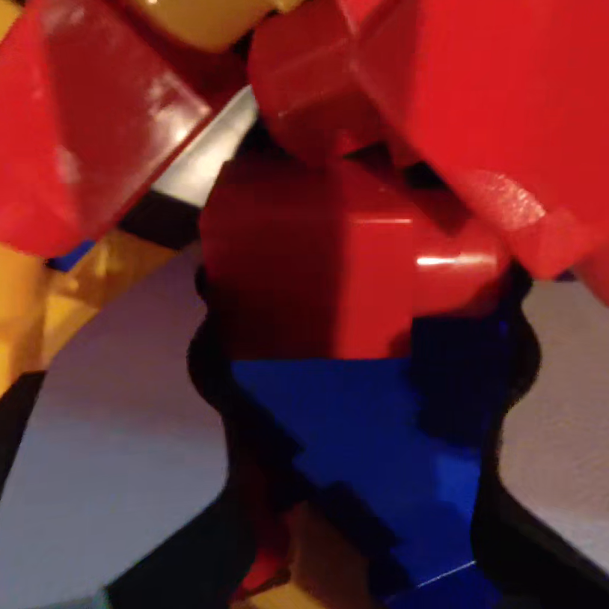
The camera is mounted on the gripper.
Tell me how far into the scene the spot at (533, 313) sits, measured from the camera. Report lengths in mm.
100

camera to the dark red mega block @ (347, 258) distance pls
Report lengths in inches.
4.3

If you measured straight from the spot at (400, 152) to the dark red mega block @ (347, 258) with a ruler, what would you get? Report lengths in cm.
2.2

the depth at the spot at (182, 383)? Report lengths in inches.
3.6

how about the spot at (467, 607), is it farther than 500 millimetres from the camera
no

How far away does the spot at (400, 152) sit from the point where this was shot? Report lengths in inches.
3.9

